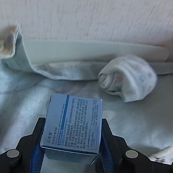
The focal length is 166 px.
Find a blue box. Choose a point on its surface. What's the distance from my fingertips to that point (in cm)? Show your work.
Where the fingertips would meet: at (72, 126), depth: about 13.1 cm
Blue box: at (74, 125), depth: about 10.2 cm
Ahead = object depth - fingertip depth = 10.2 - 13.1 = -2.9 cm
Right of the fingertips: about 0.1 cm
Down from the fingertips: about -0.8 cm
Straight-line distance = sqrt(ahead^2 + right^2 + down^2) = sqrt((-2.9)^2 + 0.1^2 + (-0.8)^2) = 3.0 cm
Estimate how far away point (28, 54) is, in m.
0.217
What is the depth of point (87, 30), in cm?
22.1
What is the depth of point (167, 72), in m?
0.245
